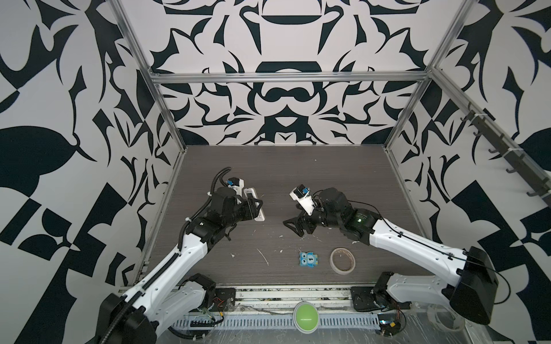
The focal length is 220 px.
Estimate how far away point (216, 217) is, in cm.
60.0
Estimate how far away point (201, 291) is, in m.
0.623
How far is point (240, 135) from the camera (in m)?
1.217
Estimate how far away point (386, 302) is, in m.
0.654
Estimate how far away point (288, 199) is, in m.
0.682
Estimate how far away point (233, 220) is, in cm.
65.7
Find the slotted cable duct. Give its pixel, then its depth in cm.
(367, 321), 71.9 cm
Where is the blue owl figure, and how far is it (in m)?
(310, 259), 0.829 m
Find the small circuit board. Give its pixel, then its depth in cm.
(388, 321), 72.9 cm
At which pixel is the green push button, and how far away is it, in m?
(308, 312), 0.715 m
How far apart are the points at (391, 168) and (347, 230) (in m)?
0.745
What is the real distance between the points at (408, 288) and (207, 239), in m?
0.541
